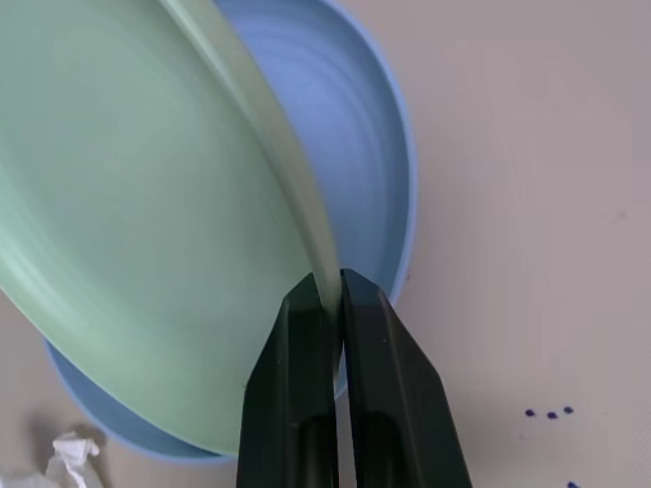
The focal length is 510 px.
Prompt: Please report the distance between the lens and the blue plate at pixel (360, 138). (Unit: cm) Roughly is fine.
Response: 18 cm or so.

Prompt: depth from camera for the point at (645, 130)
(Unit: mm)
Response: The point at (645, 130) sits about 151 mm away.

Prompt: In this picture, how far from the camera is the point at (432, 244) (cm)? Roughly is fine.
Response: Estimated at 17 cm.

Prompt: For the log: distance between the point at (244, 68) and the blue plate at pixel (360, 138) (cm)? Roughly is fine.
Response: Around 10 cm.

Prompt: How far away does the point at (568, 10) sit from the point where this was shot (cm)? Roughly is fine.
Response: Depth: 16 cm.

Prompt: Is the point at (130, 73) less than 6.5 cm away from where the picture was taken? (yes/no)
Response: no

